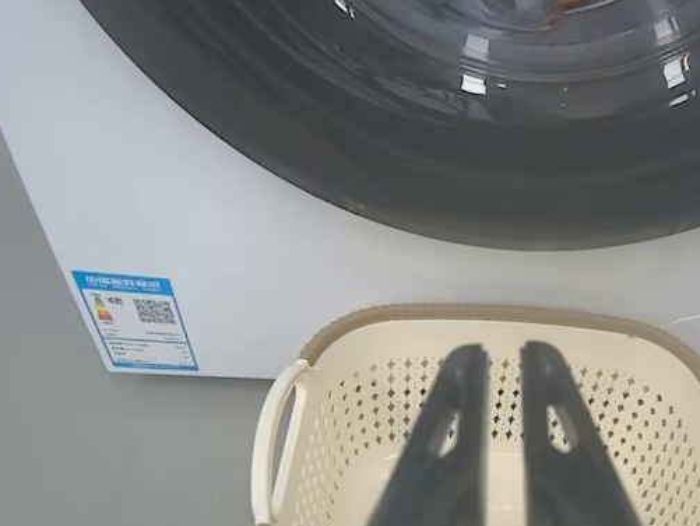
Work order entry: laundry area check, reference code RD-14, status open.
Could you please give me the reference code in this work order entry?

It is RD-14.

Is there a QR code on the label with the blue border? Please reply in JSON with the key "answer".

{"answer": "yes"}

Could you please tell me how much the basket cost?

I can't tell the basket's price from this photo.

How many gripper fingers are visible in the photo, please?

There are two gripper fingers visible.

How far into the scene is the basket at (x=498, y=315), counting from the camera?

Around 48.5 cm

